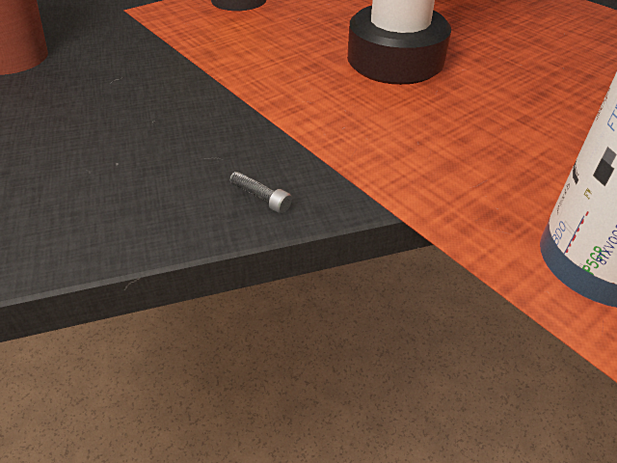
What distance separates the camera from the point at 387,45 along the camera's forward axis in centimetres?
36.8

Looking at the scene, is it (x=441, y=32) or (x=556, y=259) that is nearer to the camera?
(x=556, y=259)

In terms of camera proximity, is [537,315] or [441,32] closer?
[537,315]

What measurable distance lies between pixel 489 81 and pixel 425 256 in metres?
0.95

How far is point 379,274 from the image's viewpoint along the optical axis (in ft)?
4.16

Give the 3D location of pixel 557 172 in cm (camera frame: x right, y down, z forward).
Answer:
(15.3, -3.6, 31.5)

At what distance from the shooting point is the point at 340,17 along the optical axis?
48.0cm

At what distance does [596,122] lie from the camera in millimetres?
219

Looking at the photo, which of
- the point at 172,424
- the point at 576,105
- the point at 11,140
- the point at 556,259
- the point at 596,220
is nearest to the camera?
the point at 596,220

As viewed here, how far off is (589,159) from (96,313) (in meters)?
0.25

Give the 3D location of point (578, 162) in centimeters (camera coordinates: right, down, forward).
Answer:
(12.2, -3.1, 23.2)

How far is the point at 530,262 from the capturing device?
0.859 ft

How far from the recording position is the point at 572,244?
0.785 feet

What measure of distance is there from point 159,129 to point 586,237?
26.4 cm

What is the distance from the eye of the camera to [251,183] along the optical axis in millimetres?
291

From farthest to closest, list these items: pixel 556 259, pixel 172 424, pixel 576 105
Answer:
pixel 172 424 > pixel 576 105 > pixel 556 259

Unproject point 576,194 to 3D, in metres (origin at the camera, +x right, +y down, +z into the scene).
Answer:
(0.121, -0.017, 0.232)

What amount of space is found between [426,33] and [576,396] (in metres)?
0.94

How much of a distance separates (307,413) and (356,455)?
12.3 centimetres

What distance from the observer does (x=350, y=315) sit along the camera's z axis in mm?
1177

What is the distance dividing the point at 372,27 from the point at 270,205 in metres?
0.18

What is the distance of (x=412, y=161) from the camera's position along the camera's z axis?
0.32m

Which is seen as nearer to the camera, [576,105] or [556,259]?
[556,259]
